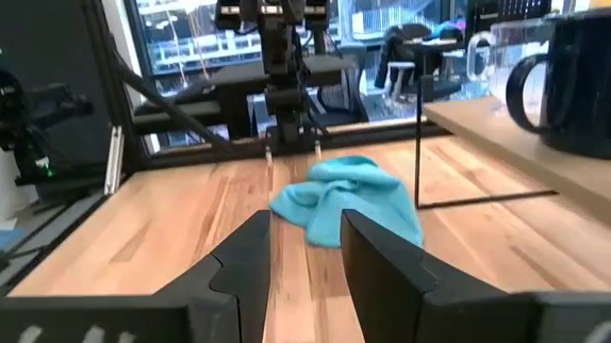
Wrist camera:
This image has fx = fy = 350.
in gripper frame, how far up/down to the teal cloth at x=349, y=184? 6.1 in down
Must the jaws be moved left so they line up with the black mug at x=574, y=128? no
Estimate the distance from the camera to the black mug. approximately 8.8 in
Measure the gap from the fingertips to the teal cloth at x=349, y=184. approximately 16.6 in
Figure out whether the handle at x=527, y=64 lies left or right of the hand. right
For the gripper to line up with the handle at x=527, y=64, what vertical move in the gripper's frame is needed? 1.5 in up
